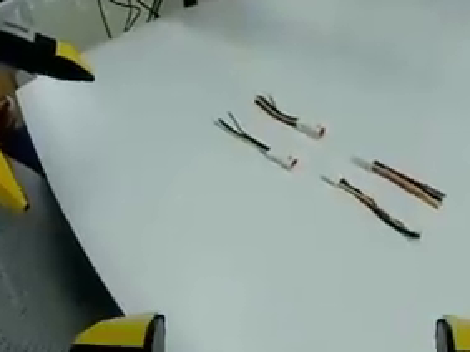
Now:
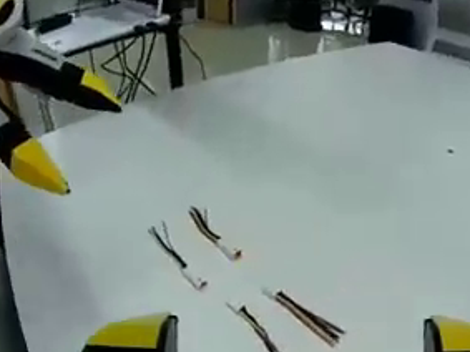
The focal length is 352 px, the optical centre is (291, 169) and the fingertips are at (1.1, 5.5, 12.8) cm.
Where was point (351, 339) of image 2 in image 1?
[451, 201]
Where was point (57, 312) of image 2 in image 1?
[127, 220]
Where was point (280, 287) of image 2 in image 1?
[374, 158]
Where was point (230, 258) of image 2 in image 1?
[313, 137]
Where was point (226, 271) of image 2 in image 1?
[313, 149]
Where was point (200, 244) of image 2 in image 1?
[276, 128]
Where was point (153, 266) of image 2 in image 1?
[231, 153]
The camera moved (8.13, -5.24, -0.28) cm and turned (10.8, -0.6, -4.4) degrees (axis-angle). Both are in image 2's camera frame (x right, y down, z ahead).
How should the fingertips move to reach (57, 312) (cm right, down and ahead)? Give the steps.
Same point in image 1: (127, 220)
Lens distortion: too large to triangulate
Depth ≈ 24.6 cm
Right of the camera ≈ -21.1 cm
Down from the camera ≈ 13.0 cm
Offset = (right, down, depth) - fingertips = (-21.1, 13.0, 24.6) - (1.1, 5.5, 12.8) = (-22.2, 7.5, 11.8) cm
Between the fingers? no
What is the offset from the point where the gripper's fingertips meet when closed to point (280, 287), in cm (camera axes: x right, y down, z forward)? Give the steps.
Same point in image 1: (374, 158)
Lens distortion: small
Without the rotation = (374, 158) rotated by (-10.8, 0.6, 4.4) degrees = (377, 232)
Shift in x = 377 - 280 = 97 px
Pixels from centre = 377 - 291 = 86 px
Depth = (focal length * move right - pixels from centre * move ahead) / shift = (352 * 8.13 - 86 * (-0.28)) / 97 = (2861.76 - (-24.08)) / 97 = 2885.84 / 97 = 29.8 cm
Right of the camera ≈ -1.0 cm
Down from the camera ≈ 10.4 cm
Offset = (right, down, depth) - fingertips = (-1.0, 10.4, 29.8) - (1.1, 5.5, 12.8) = (-2.1, 4.9, 17.0) cm
Between the fingers? no
